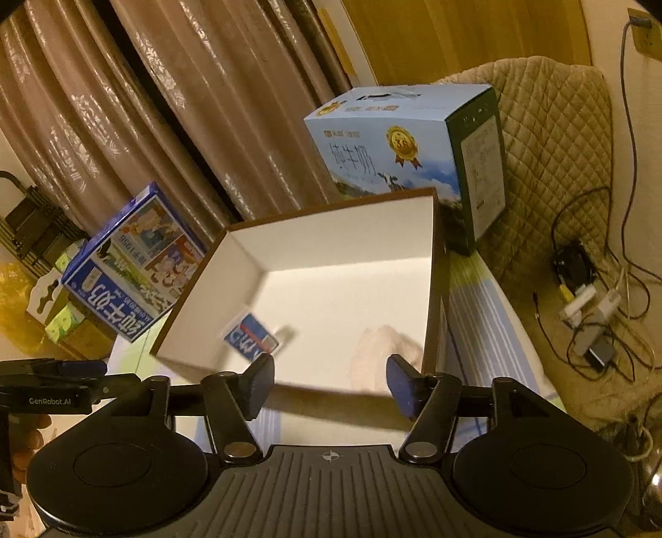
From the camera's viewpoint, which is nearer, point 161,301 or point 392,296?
point 392,296

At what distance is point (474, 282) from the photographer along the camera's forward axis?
37.3 cm

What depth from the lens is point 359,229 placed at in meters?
0.418

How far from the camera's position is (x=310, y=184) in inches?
60.52

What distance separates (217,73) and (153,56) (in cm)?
32.7

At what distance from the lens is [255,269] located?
556 millimetres

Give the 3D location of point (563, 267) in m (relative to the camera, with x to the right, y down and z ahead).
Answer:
(0.552, -0.046, 0.581)

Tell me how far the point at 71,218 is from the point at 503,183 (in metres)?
2.276

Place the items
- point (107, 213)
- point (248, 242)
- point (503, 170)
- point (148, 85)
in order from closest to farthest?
point (503, 170) < point (248, 242) < point (148, 85) < point (107, 213)

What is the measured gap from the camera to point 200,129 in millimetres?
1211

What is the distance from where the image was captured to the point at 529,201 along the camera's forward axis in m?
0.522

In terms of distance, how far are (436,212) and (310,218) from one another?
0.183m

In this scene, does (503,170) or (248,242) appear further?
(248,242)

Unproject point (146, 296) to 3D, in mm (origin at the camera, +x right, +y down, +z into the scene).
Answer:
(-390, 20, 575)

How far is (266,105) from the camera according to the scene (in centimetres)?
121.4

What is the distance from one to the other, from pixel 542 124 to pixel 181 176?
1.507 meters

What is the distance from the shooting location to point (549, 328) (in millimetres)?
573

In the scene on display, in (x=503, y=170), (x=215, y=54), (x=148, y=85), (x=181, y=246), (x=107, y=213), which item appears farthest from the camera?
(x=107, y=213)

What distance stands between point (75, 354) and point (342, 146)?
1.592m

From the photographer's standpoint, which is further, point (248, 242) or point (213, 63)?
point (213, 63)

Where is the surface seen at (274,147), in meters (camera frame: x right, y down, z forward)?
(-0.263, -0.657, 1.338)

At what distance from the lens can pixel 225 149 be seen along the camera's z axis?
1.325 meters

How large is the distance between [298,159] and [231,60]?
0.603 metres
